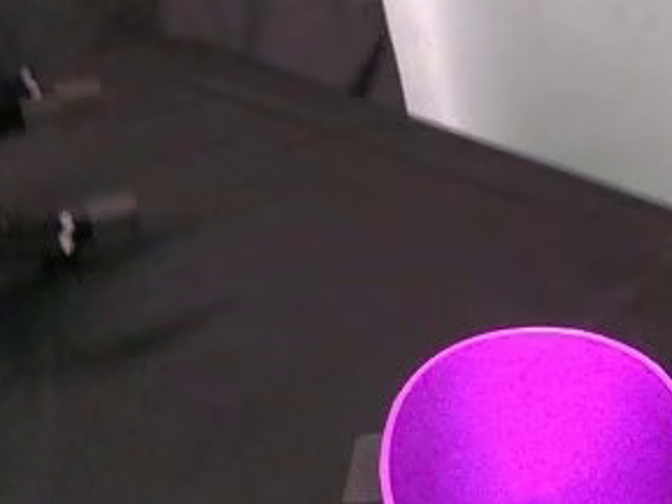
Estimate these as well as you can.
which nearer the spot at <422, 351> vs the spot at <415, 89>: the spot at <422, 351>
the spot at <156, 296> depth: 502 mm
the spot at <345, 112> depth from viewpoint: 672 mm
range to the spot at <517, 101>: 977 mm
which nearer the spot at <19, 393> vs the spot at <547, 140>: the spot at <19, 393>
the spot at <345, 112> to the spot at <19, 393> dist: 316 mm
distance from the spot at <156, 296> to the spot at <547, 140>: 582 mm
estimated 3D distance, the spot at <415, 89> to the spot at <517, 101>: 156 mm
